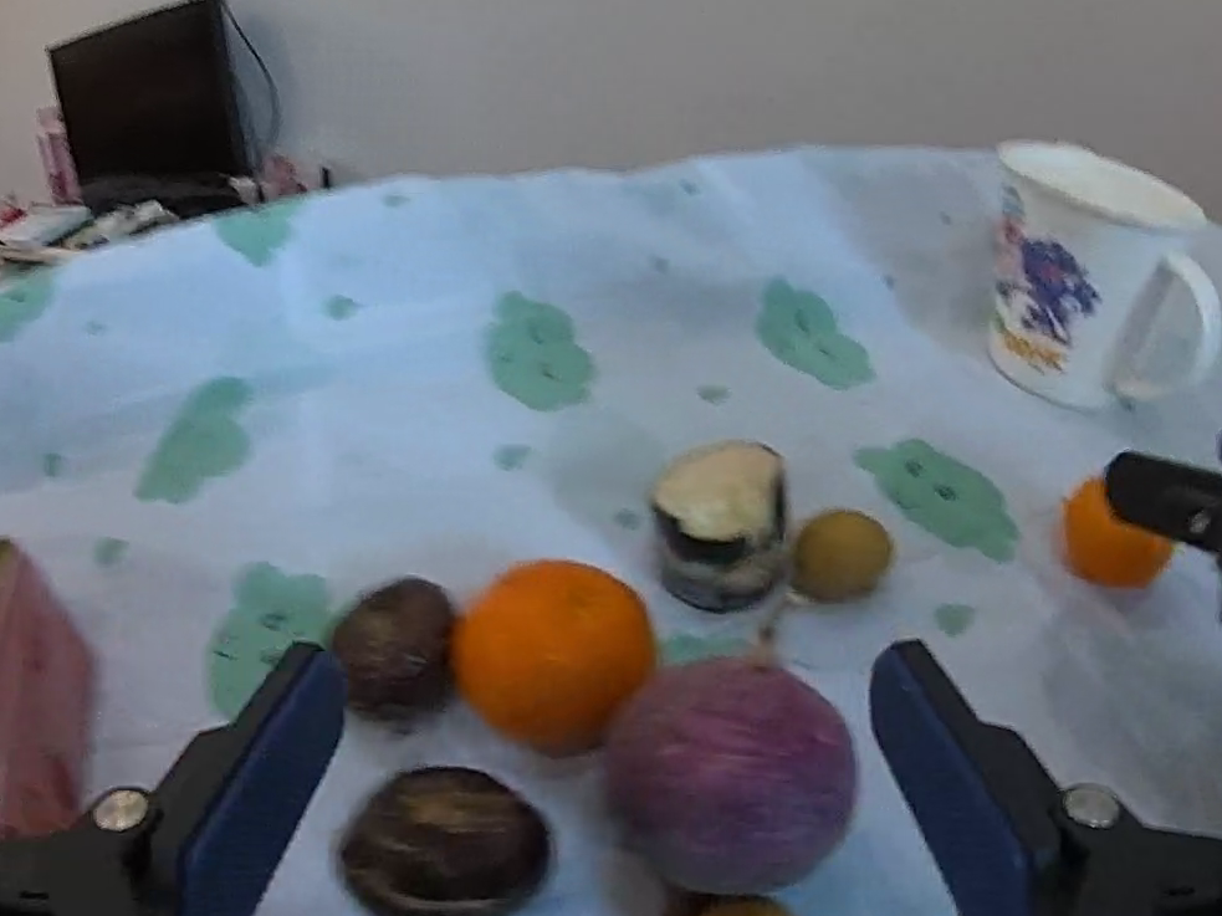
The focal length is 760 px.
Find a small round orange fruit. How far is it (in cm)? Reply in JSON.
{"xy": [553, 643], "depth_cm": 16.1}
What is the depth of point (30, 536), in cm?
23.3
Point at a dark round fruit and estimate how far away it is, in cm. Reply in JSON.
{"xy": [443, 850], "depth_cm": 12.8}
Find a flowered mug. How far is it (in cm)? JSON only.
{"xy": [1093, 267], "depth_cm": 24.9}
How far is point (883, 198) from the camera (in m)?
0.36
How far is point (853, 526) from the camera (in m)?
0.20
